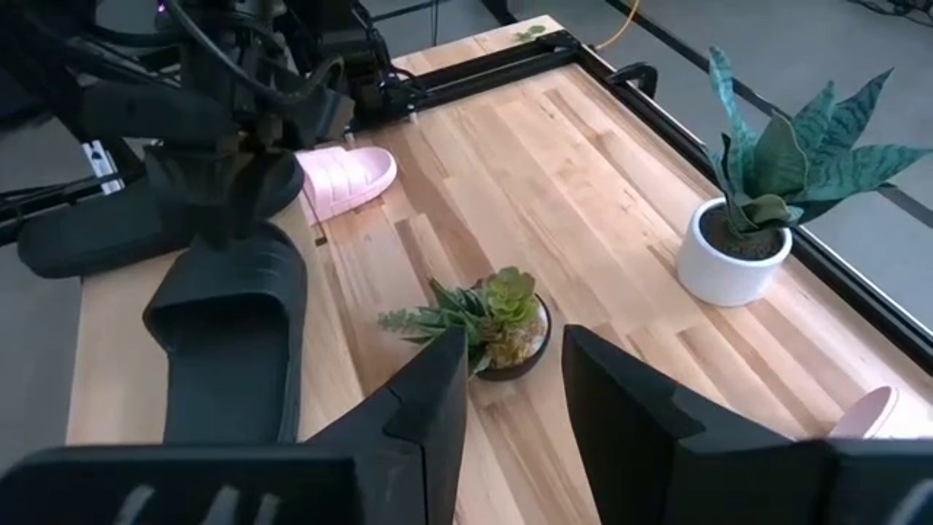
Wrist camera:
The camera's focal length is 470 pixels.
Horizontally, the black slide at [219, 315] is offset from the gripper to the left.
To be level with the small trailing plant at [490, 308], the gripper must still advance 12.3 inches.
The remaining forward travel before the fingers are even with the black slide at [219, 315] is 9.6 inches.
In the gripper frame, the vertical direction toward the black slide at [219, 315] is down.
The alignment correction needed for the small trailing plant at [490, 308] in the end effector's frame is 0.1 inches right and 5.6 inches down.
